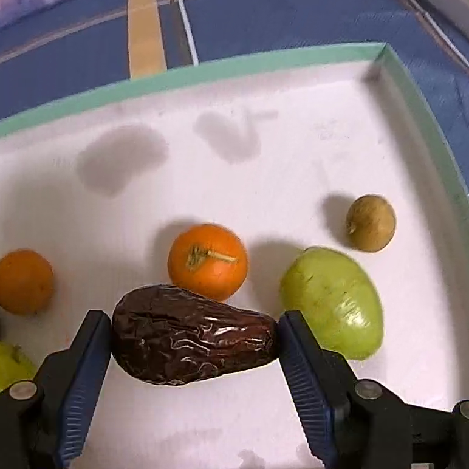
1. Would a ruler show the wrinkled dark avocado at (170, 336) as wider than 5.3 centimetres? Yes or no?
No
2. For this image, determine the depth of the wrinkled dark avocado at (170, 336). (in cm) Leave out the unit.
10.7
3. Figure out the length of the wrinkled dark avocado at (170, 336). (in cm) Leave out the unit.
5.1
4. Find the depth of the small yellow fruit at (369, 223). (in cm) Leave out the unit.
15.4
